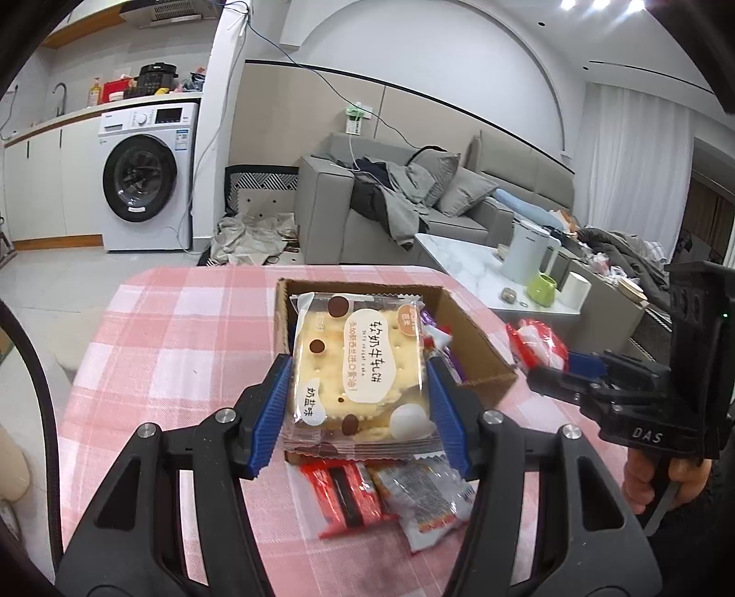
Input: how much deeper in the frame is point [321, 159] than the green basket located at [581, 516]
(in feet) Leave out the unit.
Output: no green basket in this image
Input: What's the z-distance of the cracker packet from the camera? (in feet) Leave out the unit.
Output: 0.4
